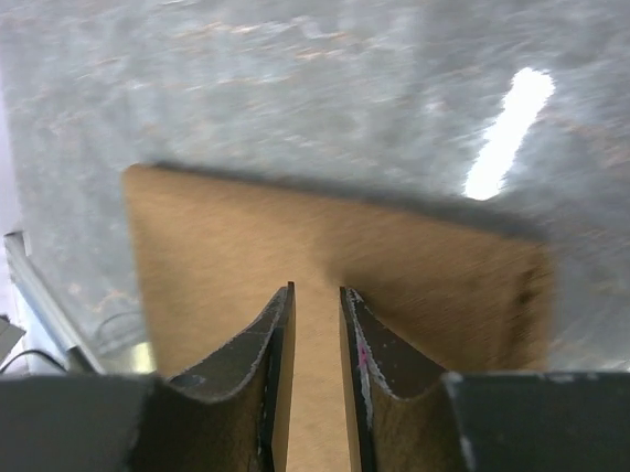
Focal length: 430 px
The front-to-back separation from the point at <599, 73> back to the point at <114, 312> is 28 centimeters.
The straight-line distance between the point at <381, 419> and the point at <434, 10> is 12 centimeters.
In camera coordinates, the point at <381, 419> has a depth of 7 centimeters.
